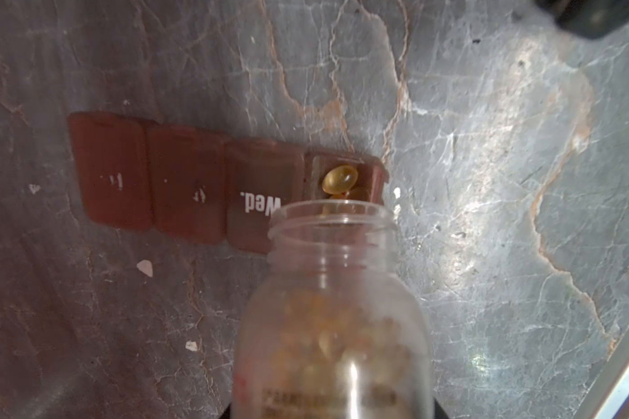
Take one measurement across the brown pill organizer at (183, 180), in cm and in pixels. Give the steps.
Real span ≈ 3.9 cm
Opposite edges: (212, 243), (229, 136)
Apparent span = √((229 − 212)² + (243 − 136)²) = 108 px
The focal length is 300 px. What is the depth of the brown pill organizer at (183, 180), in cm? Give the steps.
Distance = focal length × real span / apparent span = 300 × 3.9 / 108 = 10.8 cm
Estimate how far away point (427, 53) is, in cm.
10.8
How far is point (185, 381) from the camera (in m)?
0.182
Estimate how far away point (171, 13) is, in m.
0.111
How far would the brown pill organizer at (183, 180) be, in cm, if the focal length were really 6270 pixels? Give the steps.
Distance = focal length × real span / apparent span = 6270 × 3.9 / 108 = 226.4 cm
